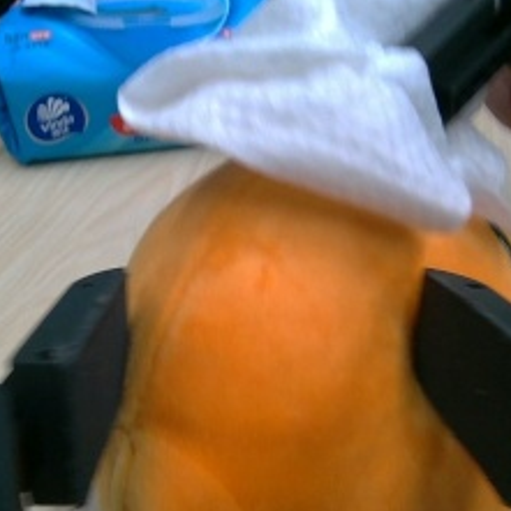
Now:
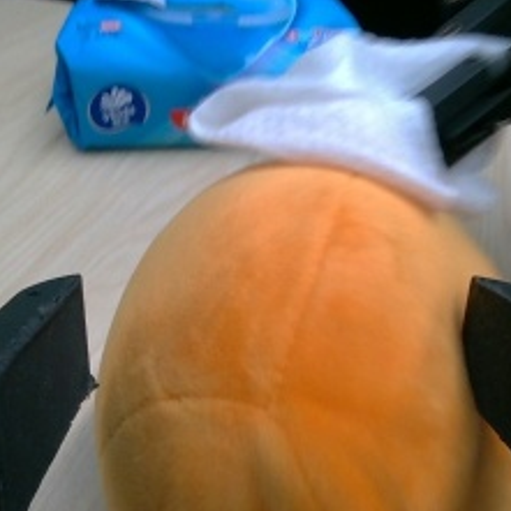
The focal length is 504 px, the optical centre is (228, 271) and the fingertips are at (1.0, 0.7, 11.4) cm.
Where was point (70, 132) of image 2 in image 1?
[9, 147]
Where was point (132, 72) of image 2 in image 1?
[67, 81]
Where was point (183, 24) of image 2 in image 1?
[115, 28]
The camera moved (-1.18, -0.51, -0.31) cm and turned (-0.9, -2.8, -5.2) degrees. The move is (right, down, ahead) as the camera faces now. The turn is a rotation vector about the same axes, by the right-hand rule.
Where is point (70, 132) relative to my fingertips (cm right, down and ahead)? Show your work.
Same point in image 1: (9, 147)
Lens distortion: small
Without the rotation = (9, 147) rotated by (0.9, 2.8, 5.2) degrees = (49, 123)
Parallax in x = 49 - 70 = -21 px
Pixels from centre = 49 - 228 = -179 px
Depth = (focal length * move right - pixels from centre * move ahead) / parallax = (504 * (-1.18) - (-179) * (-0.31)) / (-21) = (-594.72 - 55.49) / (-21) = -650.21 / (-21) = 31.0 cm
Right of the camera = (x - centre x) * depth / focal length = (70 - 228) * 31.0 / 504 = -9.7 cm
Down from the camera = (y - centre y) * depth / focal length = (132 - 271) * 31.0 / 504 = -8.5 cm
Offset = (right, down, depth) - fingertips = (-9.7, -8.5, 31.0) - (1.0, 0.7, 11.4) = (-10.7, -9.2, 19.6) cm
Is that point where the fingertips would close? no
